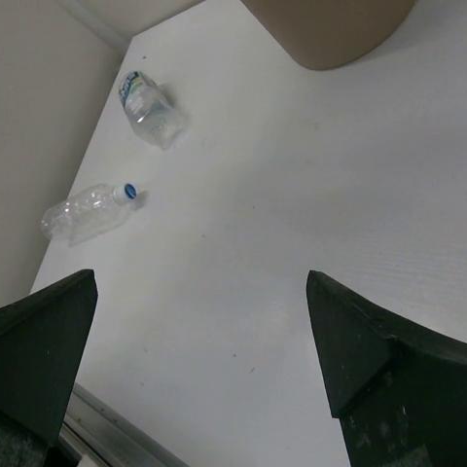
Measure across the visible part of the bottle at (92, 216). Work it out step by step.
Physical size: about 8.0 cm
Opposite edges: (80, 192), (100, 233)
Size in pixels = sqrt((100 - 80)^2 + (233 - 192)^2) = 46 px
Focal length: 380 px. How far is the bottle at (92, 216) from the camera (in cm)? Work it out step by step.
Depth = focal length * physical size / size in pixels = 380 * 8.0 / 46 = 66.1 cm
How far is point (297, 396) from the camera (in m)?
0.333
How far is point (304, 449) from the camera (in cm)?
31.3
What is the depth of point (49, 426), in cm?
10.8
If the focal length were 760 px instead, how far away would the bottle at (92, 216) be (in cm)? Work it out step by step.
Depth = focal length * physical size / size in pixels = 760 * 8.0 / 46 = 132.2 cm
